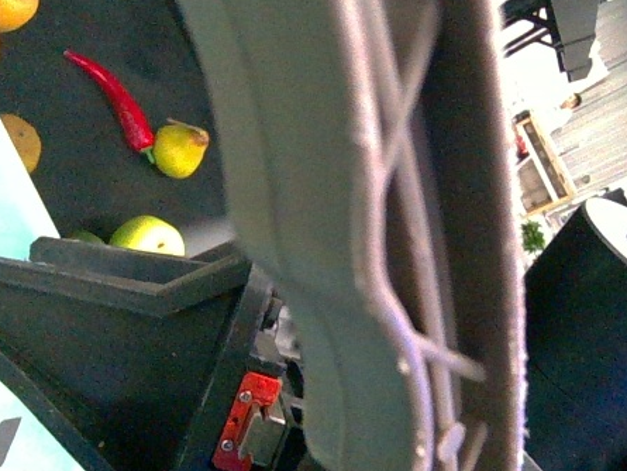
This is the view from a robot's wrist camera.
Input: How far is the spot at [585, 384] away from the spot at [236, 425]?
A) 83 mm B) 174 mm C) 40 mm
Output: A
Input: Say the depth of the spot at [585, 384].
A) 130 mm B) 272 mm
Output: A
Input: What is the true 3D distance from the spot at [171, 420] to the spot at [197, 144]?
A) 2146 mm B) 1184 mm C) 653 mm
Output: C
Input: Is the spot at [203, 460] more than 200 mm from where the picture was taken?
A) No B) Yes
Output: A
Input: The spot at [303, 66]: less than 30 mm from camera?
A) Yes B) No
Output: B
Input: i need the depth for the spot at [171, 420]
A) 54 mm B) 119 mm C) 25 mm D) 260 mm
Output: B
